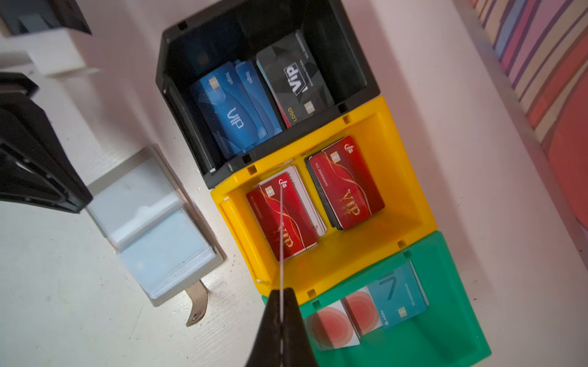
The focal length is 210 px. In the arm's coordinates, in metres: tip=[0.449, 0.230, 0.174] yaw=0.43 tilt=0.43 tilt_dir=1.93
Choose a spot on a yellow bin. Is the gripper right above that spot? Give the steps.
Yellow bin: at (350, 254)
Where the gripper would land: (277, 222)
Offset right in the image ≈ 0.067 m
Offset up in the image ≈ -0.017 m
Image right, in the arm's axes = (cos(yaw), sin(yaw)) = (cos(0.43), sin(0.43)) = (0.909, 0.417)
Image up, in the arm's axes = (-sin(yaw), cos(yaw)) = (-0.417, 0.909)
Move = offset right × image right + offset up × image up = 0.067 × (0.909, 0.417) + (-0.017) × (-0.417, 0.909) = (0.068, 0.012) m
Target = tip + move = (0.449, 0.230) + (0.068, 0.012) = (0.517, 0.242) m
Distance to move = √(0.068² + 0.012²) = 0.069 m
Lined up (within 0.02 m)? 0.069 ≥ 0.02, so no
